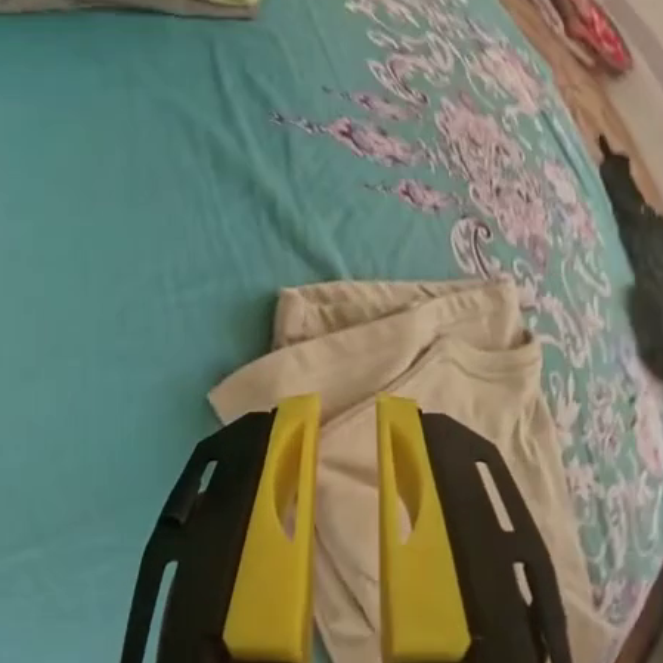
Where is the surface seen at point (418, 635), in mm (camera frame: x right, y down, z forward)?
(14, 50, 56)

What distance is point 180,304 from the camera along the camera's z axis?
18.8cm

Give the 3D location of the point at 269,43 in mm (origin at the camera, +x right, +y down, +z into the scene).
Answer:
(-50, -227, 289)

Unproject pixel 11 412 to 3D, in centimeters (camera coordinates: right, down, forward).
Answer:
(-12.7, 2.6, 13.5)

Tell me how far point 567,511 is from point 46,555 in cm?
33.5

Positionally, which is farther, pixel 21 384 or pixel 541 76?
pixel 541 76

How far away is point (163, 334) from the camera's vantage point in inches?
7.05

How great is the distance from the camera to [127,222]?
188mm

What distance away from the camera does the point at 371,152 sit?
0.987 ft

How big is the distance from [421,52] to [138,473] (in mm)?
495

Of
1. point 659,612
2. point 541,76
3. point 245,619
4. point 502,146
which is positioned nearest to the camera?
point 245,619

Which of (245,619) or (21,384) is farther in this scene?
(21,384)

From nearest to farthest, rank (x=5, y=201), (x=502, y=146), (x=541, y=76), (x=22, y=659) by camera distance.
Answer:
(x=22, y=659)
(x=5, y=201)
(x=502, y=146)
(x=541, y=76)

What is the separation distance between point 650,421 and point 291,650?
61.3cm

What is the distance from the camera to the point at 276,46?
0.960ft

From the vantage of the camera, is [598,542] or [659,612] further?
[659,612]

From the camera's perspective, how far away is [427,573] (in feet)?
0.218

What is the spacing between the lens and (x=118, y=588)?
0.131 metres

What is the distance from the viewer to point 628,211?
699mm

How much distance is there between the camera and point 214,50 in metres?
0.258

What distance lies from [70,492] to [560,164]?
2.212 feet

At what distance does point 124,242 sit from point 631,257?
2.548 feet

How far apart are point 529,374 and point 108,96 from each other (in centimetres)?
32.2
